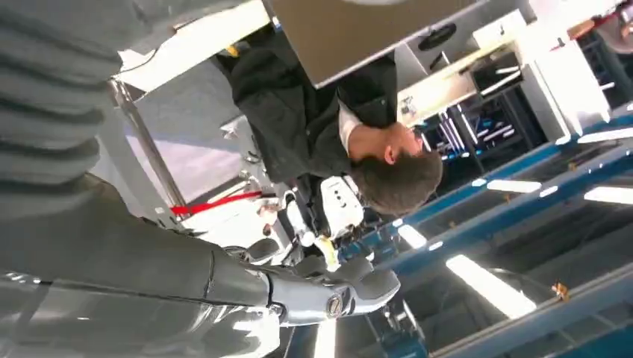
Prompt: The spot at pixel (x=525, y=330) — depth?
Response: I'd estimate 7.0 feet.

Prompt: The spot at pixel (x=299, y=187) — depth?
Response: I'd estimate 7.1 feet.

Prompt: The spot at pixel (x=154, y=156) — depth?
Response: I'd estimate 6.6 feet.

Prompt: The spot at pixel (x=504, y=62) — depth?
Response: I'd estimate 9.0 feet.

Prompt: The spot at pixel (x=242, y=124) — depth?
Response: I'd estimate 12.0 feet.

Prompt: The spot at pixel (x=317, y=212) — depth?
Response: I'd estimate 6.9 feet.

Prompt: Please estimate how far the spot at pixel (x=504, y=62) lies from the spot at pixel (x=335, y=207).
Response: Around 6.6 feet.

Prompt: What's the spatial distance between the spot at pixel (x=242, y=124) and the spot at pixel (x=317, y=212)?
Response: Straight line: 6.4 feet.

